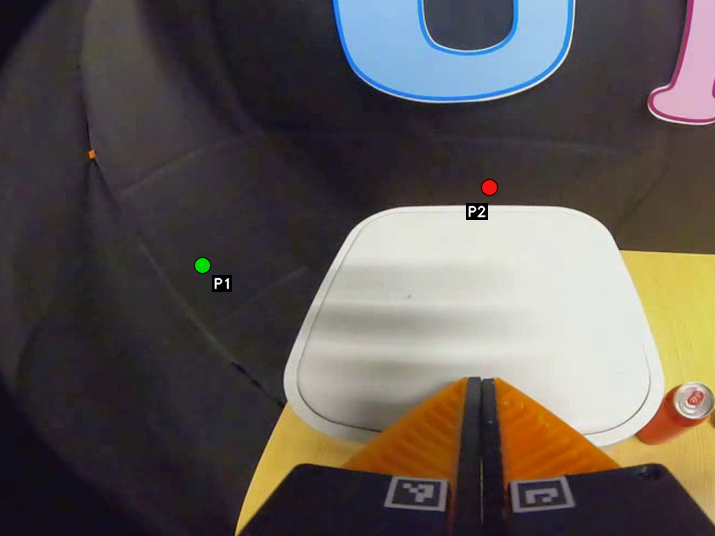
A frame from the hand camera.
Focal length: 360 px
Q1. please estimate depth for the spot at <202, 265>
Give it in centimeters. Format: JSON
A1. {"answer_cm": 67.9}

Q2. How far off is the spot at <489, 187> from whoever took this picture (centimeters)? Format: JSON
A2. {"answer_cm": 49.4}

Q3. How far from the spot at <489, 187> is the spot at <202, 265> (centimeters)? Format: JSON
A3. {"answer_cm": 57.7}

